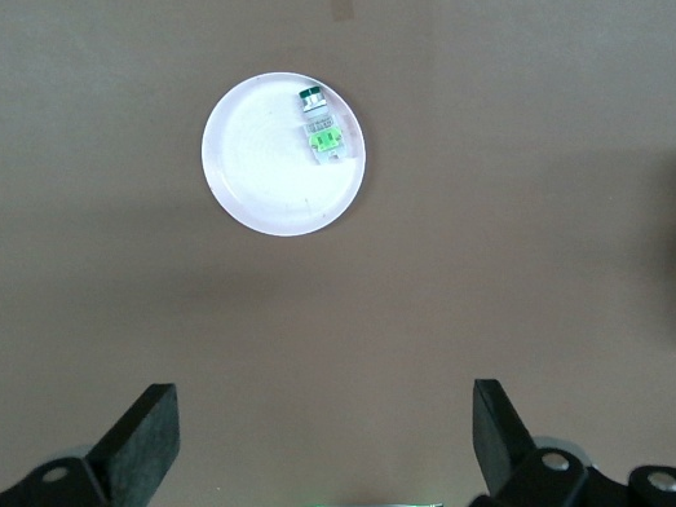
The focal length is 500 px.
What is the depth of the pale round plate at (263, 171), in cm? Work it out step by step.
Real size: about 18.6 cm
Edges: (283, 73), (283, 236)
Apparent size = 236 - 73 = 163 px
Distance from the camera = focal length * real size / apparent size = 500 * 18.6 / 163 = 57.1 cm
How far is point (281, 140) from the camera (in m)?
0.58
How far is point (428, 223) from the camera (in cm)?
59.5
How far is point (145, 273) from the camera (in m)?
0.61
